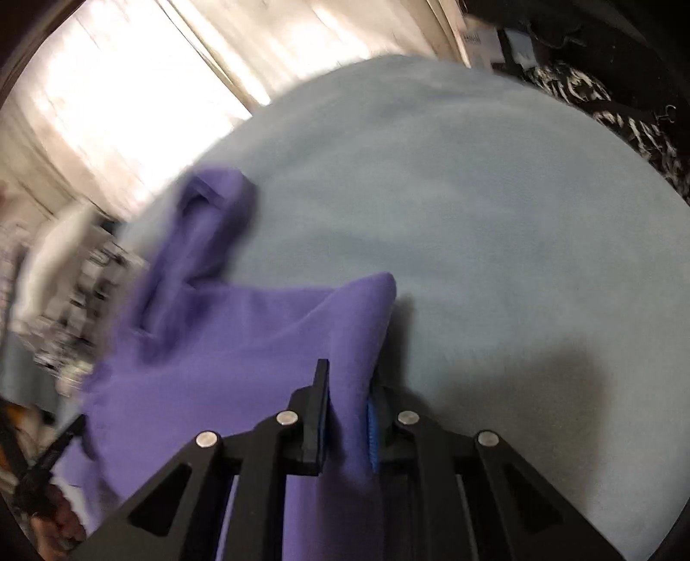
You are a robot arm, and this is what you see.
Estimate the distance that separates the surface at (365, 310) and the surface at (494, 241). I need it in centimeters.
9.3 cm.
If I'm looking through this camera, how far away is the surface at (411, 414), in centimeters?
7.8 cm.
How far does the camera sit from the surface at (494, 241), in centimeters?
14.0 cm.
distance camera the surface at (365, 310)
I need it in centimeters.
12.1 cm.
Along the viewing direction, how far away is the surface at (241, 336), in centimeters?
18.0 cm.
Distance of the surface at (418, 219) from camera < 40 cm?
Yep.
